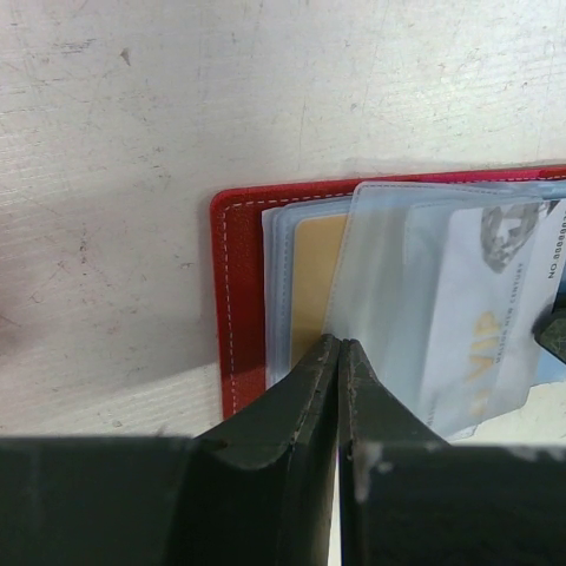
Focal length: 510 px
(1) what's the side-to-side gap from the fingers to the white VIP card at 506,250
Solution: 5.2 cm right
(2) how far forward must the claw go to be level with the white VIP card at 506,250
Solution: approximately 2.9 cm
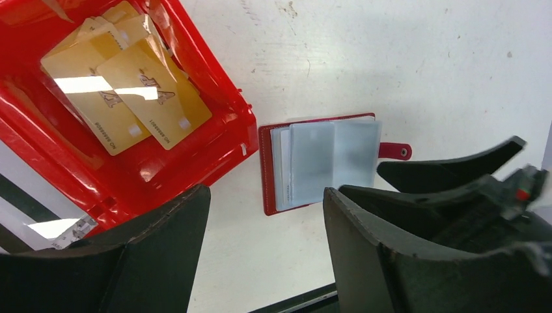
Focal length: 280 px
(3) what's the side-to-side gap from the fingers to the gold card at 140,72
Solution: 10.9 cm left
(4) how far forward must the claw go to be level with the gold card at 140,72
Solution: approximately 12.3 cm
